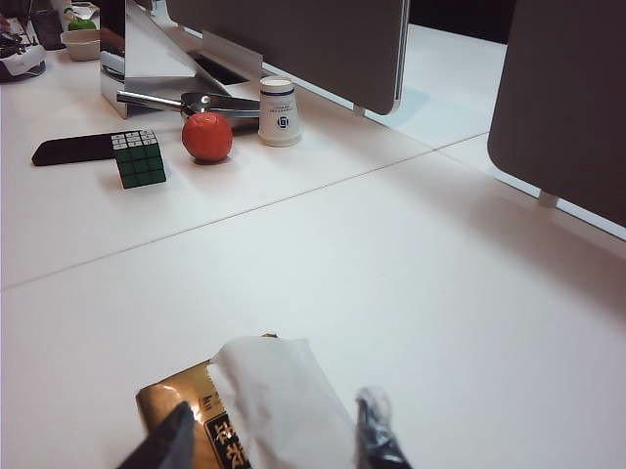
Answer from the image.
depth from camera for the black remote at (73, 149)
I'd say 71.2 centimetres.

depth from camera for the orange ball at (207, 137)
I'd say 65.2 centimetres.

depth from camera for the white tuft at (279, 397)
I'd say 26.2 centimetres.

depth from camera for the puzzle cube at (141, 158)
I'd say 60.7 centimetres.

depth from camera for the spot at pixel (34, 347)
I'd say 38.8 centimetres.

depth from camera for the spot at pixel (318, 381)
I'd say 28.9 centimetres.

